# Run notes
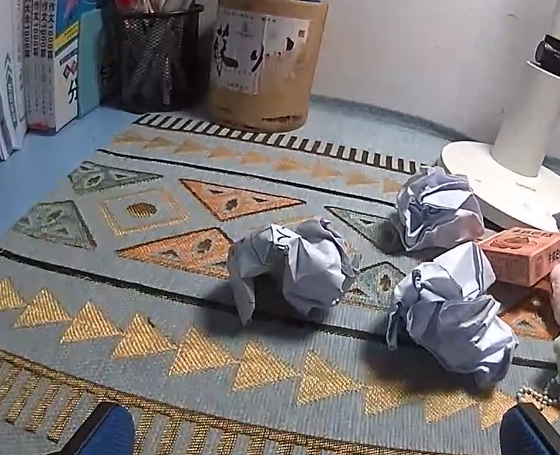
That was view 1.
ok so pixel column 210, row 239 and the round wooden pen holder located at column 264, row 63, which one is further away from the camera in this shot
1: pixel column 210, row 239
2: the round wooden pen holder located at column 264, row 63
2
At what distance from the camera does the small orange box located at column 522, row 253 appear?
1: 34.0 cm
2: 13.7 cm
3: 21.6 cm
3
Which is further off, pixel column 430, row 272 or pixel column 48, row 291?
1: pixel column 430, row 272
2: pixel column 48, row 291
2
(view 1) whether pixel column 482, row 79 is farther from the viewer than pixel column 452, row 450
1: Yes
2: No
1
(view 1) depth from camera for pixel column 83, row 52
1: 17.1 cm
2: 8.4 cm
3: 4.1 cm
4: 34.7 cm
4
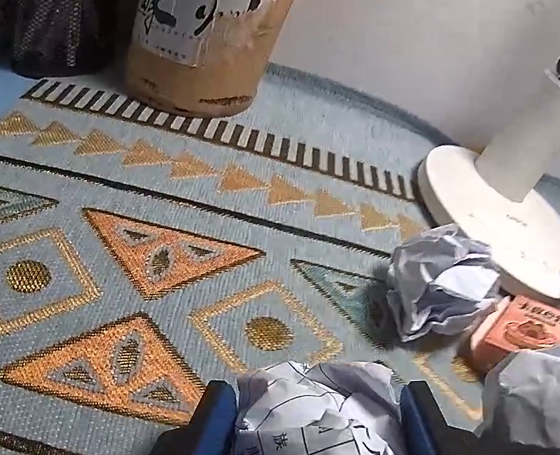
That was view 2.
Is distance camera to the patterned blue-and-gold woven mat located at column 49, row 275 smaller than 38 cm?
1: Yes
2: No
1
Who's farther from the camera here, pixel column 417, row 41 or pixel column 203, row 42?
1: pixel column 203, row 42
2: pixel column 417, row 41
2
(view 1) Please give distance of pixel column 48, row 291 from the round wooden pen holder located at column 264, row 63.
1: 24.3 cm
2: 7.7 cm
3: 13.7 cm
1
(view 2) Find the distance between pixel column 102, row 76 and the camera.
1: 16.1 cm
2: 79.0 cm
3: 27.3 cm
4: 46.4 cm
3
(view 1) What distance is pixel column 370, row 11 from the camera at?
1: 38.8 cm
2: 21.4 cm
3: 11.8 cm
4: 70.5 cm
1
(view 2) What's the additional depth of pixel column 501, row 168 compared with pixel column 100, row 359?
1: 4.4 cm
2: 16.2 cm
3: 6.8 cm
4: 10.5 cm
2
